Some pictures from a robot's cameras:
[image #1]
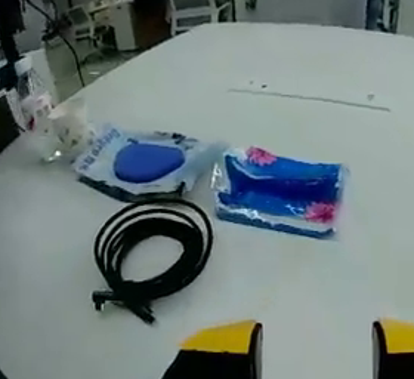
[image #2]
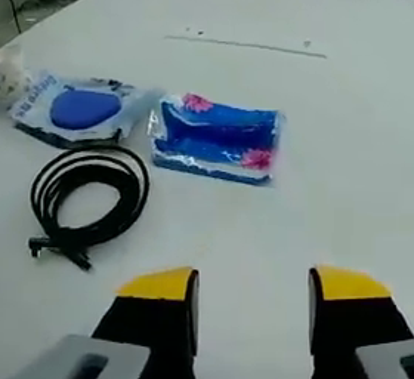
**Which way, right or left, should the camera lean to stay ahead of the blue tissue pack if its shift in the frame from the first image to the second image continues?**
left

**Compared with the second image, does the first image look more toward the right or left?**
left

